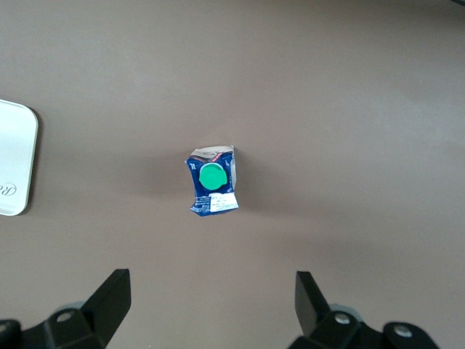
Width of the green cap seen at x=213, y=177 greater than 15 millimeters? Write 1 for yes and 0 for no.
1
